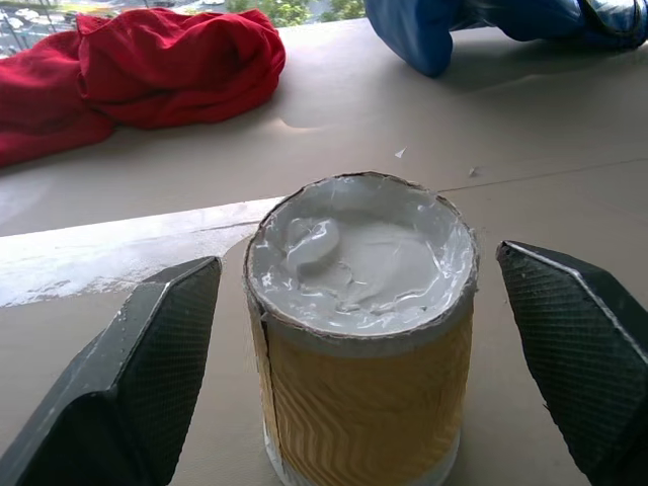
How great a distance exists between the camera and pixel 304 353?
0.269 feet

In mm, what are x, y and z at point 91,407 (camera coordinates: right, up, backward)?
(-33, -23, -55)

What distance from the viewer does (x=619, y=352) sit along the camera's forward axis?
0.198ft

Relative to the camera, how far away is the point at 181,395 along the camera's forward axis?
0.239 ft

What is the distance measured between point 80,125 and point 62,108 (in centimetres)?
2.0

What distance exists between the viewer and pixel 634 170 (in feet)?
0.81

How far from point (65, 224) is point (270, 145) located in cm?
15.5

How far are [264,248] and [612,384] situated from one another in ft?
0.22

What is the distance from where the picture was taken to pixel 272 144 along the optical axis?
1.051 ft

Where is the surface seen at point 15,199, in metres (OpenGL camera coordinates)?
(-0.223, 0.032, -0.282)

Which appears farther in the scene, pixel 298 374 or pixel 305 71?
pixel 305 71

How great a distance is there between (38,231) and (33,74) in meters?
0.19

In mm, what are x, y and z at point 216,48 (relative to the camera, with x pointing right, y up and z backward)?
(-96, 172, -345)

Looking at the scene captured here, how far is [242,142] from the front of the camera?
329mm

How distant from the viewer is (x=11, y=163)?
32.9 cm

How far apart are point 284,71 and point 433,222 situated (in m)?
0.40

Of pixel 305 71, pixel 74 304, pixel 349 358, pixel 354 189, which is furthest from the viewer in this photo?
pixel 305 71

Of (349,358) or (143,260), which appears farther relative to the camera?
(143,260)

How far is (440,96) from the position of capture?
36.2 centimetres

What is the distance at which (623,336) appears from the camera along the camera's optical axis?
0.06 meters

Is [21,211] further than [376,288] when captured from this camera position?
Yes

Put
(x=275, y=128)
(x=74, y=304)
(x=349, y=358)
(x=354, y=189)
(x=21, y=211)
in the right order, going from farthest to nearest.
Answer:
(x=275, y=128)
(x=21, y=211)
(x=74, y=304)
(x=354, y=189)
(x=349, y=358)

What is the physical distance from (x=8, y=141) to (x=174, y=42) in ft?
0.53
